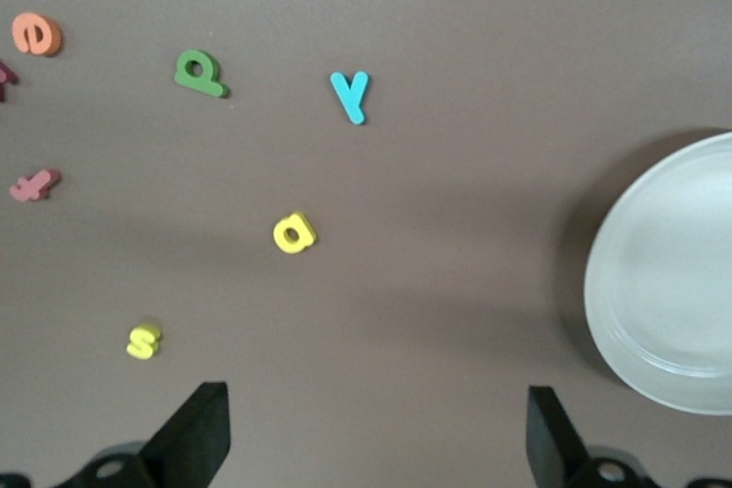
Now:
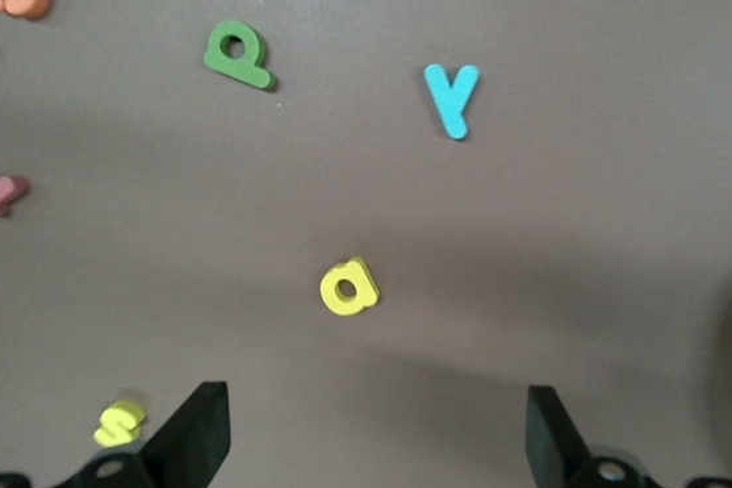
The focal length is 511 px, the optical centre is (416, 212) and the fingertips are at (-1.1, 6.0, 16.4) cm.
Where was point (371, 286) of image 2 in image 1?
[309, 231]
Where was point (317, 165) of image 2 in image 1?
[262, 148]
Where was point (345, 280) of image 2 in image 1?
[290, 228]
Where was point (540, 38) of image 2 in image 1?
[411, 48]
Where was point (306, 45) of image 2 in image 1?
[247, 63]
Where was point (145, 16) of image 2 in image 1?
[130, 49]
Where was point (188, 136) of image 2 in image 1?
[169, 133]
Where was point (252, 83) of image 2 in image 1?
[211, 93]
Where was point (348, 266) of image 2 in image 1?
[292, 218]
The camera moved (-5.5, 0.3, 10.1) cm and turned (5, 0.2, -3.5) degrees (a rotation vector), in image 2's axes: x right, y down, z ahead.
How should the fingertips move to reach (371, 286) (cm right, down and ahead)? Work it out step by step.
Same point in image 1: (309, 231)
Lens distortion: small
With the camera's turn undone = (309, 231) rotated by (-5, -0.2, 3.5) degrees = (304, 269)
Shift in x = 304 - 371 = -67 px
Pixels from centre = 304 - 416 = -112 px
Depth = (focal length · move right - pixels from centre · move ahead) / shift = (511 · (-5.5) - (-112) · 10.1) / (-67) = (-2810.5 - (-1131.2)) / (-67) = -1679.3 / (-67) = 25.1 cm
Right of the camera = (x - centre x) · depth / focal length = (371 - 416) · 25.1 / 511 = -2.2 cm
Down from the camera = (y - centre y) · depth / focal length = (286 - 212) · 25.1 / 511 = 3.6 cm
From the fingertips = (right, down, depth) - fingertips = (-2.2, 3.6, 25.1) - (-1.1, 6.0, 16.4) = (-1.1, -2.4, 8.7) cm
Between the fingers? no
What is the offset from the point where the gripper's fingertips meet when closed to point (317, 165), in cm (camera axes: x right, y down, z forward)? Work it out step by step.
Same point in image 1: (262, 148)
Lens distortion: small
With the camera's turn undone = (262, 148) rotated by (-5, -0.2, 3.5) degrees = (264, 184)
Shift in x = 264 - 317 = -53 px
Pixels from centre = 264 - 416 = -152 px
Depth = (focal length · move right - pixels from centre · move ahead) / shift = (511 · (-5.5) - (-152) · 10.1) / (-53) = (-2810.5 - (-1535.2)) / (-53) = -1275.3 / (-53) = 24.1 cm
Right of the camera = (x - centre x) · depth / focal length = (317 - 416) · 24.1 / 511 = -4.7 cm
Down from the camera = (y - centre y) · depth / focal length = (165 - 212) · 24.1 / 511 = -2.2 cm
From the fingertips = (right, down, depth) - fingertips = (-4.7, -2.2, 24.1) - (-1.1, 6.0, 16.4) = (-3.6, -8.2, 7.7) cm
Between the fingers? no
